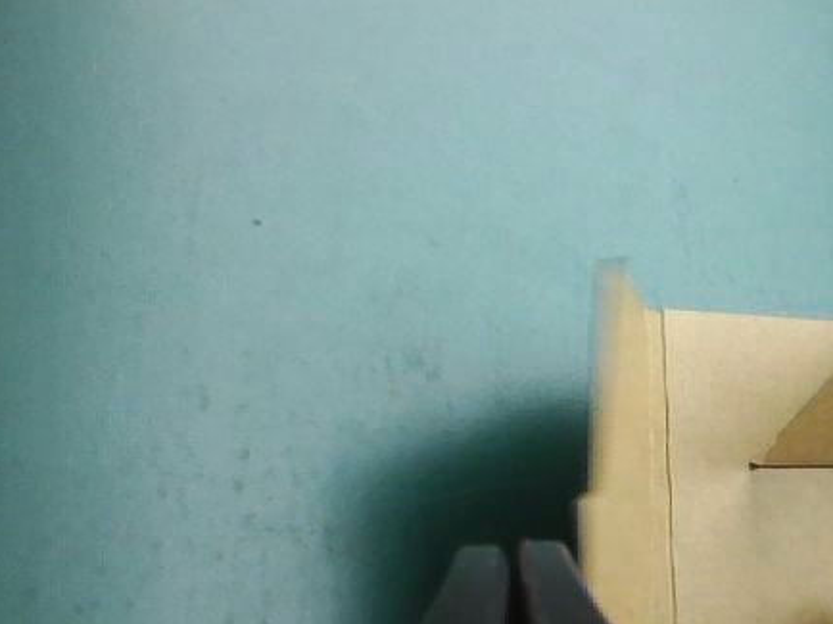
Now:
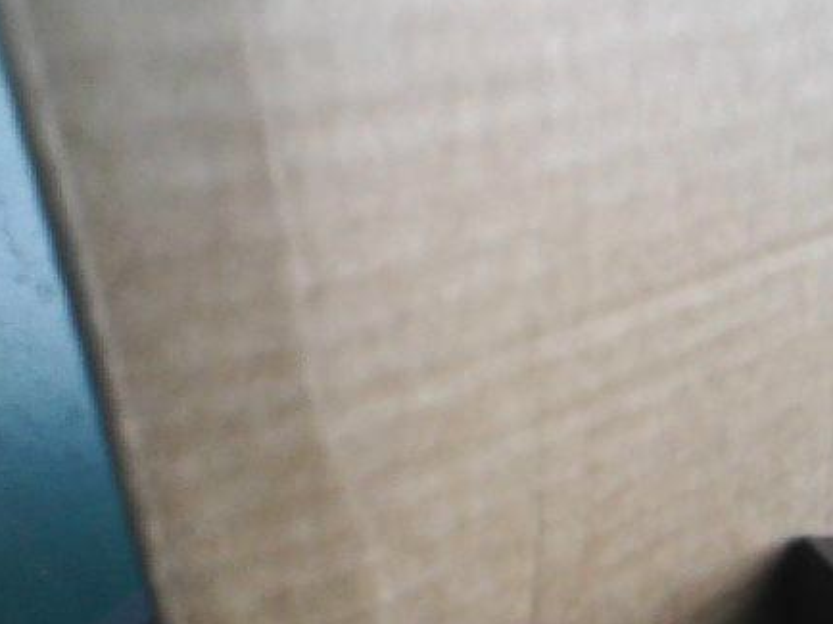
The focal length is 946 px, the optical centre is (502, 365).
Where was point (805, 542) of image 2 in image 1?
on the gripper
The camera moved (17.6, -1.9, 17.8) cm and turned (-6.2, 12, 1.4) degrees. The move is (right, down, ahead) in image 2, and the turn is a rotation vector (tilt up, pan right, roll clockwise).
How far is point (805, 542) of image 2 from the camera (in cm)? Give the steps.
In image 1: it moves with the camera, so can't triangulate
Depth ≈ 11.5 cm
